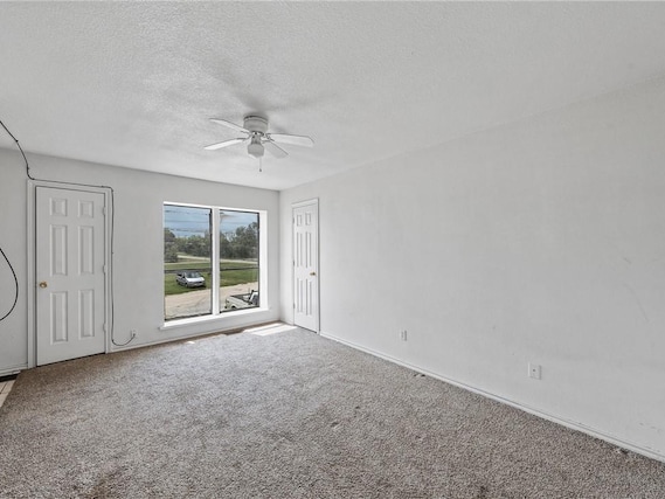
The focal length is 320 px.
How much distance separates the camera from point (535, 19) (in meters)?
1.58

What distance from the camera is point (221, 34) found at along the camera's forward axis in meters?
1.61

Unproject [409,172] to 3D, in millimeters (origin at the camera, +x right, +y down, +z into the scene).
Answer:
(860, -869, 3629)

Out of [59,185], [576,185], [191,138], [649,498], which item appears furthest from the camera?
[59,185]

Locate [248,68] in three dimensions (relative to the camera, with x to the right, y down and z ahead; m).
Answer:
(-0.51, -1.10, 1.91)

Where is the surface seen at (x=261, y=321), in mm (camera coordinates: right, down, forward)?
(-1250, 1258, 5482)

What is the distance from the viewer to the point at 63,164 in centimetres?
361

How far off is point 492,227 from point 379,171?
154cm

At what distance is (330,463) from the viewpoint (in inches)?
78.7

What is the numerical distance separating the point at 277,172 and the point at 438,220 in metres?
2.25

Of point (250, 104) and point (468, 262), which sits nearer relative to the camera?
point (250, 104)

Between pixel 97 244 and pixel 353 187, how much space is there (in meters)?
3.34

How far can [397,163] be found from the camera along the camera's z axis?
3.75m

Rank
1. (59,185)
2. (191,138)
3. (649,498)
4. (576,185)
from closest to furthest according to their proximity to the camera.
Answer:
(649,498) → (576,185) → (191,138) → (59,185)

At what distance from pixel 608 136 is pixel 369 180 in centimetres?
228

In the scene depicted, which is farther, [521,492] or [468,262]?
[468,262]

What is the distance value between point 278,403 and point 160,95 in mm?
2596

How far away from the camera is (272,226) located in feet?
18.3

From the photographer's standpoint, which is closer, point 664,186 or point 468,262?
point 664,186

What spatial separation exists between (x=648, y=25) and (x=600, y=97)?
0.78 metres

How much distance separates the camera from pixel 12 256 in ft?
10.8

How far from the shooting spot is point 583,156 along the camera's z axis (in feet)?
7.97

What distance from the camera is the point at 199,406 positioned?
2.66 metres
